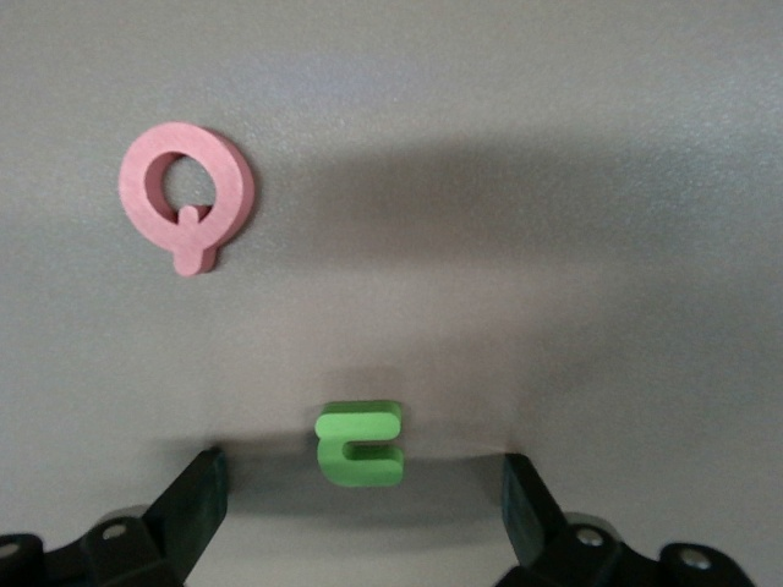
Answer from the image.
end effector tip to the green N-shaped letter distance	1.3 in.
